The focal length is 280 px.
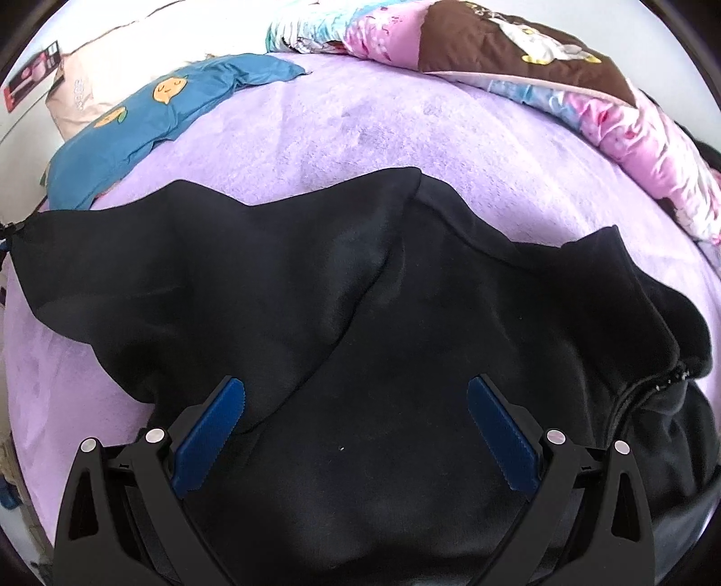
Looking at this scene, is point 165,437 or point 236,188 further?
point 236,188

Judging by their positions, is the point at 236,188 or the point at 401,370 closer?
the point at 401,370

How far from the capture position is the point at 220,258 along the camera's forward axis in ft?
0.58

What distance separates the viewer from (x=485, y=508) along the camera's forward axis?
10.9 centimetres

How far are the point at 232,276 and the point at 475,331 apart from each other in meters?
0.16

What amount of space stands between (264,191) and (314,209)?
9.9 cm

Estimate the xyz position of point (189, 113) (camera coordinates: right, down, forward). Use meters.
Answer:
(-0.328, -0.373, 0.380)

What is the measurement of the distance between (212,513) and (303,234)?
0.19m

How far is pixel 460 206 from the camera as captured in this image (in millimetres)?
202

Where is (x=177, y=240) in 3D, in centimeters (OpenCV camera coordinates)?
(-14.6, -5.1, 19.0)

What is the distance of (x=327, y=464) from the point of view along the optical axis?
0.13 metres

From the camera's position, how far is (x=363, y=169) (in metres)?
0.27

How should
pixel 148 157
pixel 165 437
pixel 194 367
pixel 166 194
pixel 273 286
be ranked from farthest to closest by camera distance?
pixel 148 157
pixel 166 194
pixel 273 286
pixel 194 367
pixel 165 437

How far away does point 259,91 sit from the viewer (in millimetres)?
427

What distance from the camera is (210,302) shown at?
6.43 inches

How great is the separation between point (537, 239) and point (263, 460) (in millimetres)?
277

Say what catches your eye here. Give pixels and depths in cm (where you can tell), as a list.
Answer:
- zipper (654, 388)
- purple bed cover (406, 126): 31.5 cm
- large black zip jacket (406, 325): 15.9 cm

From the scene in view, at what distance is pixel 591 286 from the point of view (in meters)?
0.14
